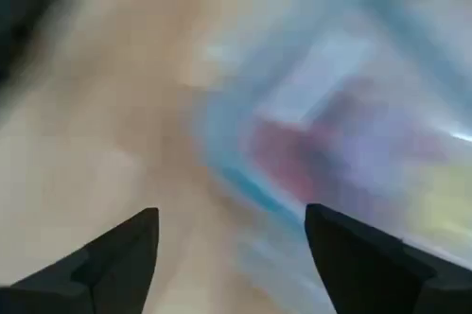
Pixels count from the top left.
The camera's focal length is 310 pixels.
distance from fingertips to the tub seen at <358, 150>?
[A] 0.08m
[B] 0.13m
[C] 0.22m
[D] 0.05m
Answer:
[C] 0.22m
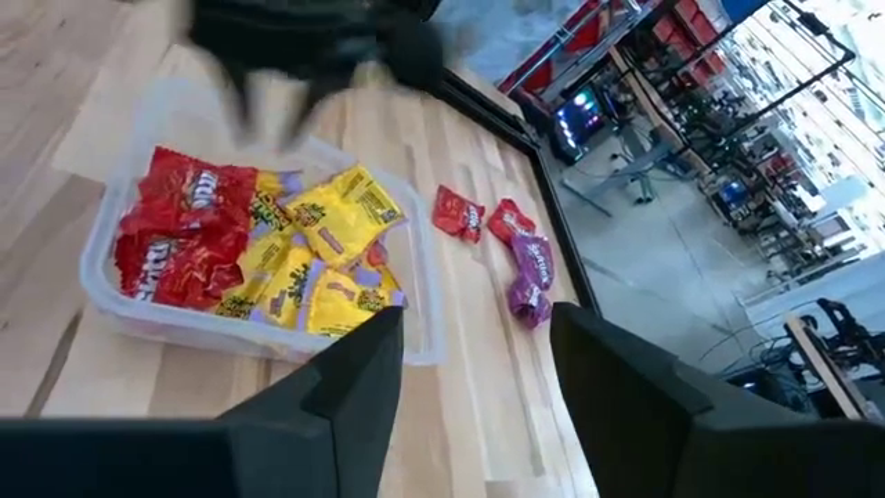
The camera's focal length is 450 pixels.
distance from fingertips to the tub seen at <112, 299>?
[A] 0.20m
[B] 0.09m
Answer:
[A] 0.20m
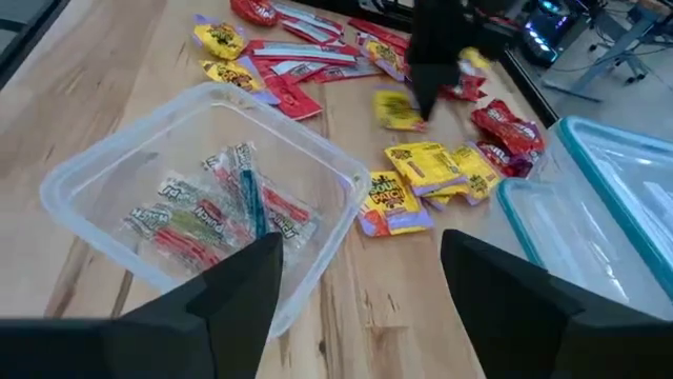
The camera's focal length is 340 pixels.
distance from fingertips to the yellow packet seen at <394, 111>?
[A] 0.79m
[B] 0.39m
Answer:
[B] 0.39m
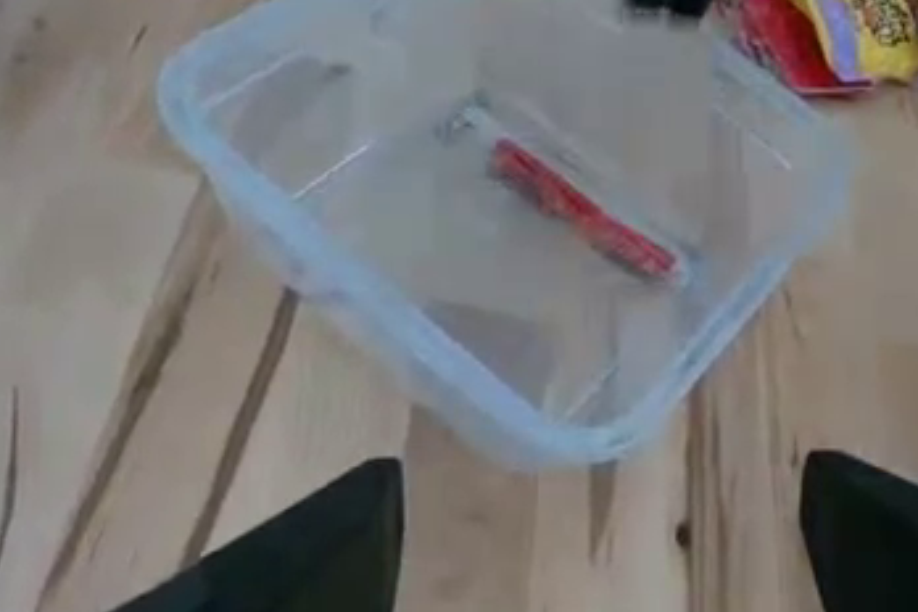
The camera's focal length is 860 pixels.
distance from fingertips to the single red candy seen at <581, 209>?
[A] 0.24m
[B] 0.37m
Answer:
[A] 0.24m
